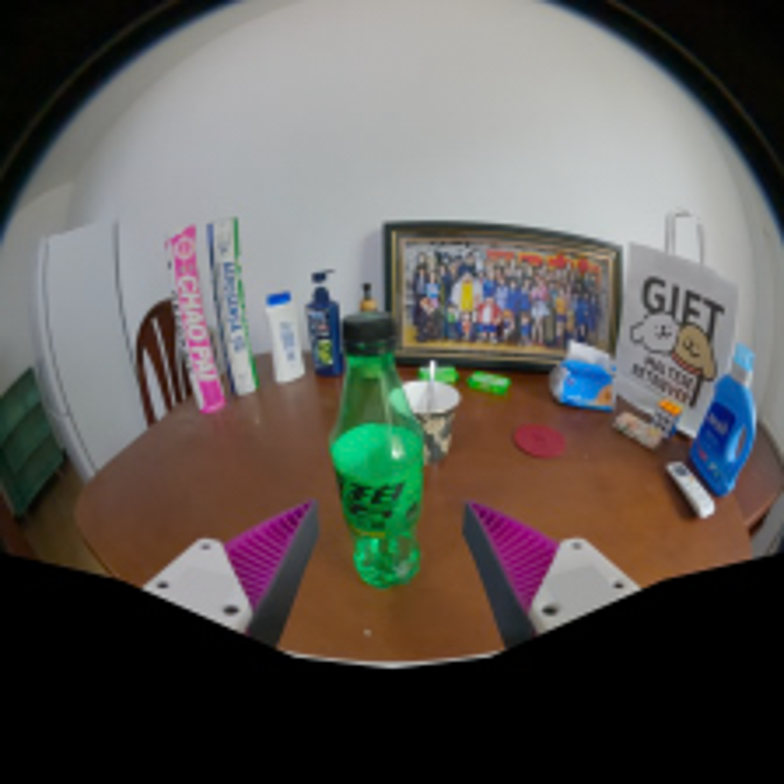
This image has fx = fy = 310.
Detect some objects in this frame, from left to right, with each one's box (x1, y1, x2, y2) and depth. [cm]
- wooden chair: [136, 301, 192, 427]; 79.7 cm
- pink box: [164, 224, 224, 413]; 53.9 cm
- white lotion bottle: [266, 290, 304, 382]; 63.1 cm
- blue detergent bottle: [304, 270, 343, 374]; 64.3 cm
- green plastic bottle: [329, 312, 424, 588]; 18.0 cm
- framed group photo: [385, 220, 623, 368]; 67.8 cm
- paper cup: [402, 382, 462, 462]; 37.7 cm
- red round coaster: [514, 424, 567, 458]; 45.9 cm
- blue tissue pack: [550, 346, 616, 410]; 53.4 cm

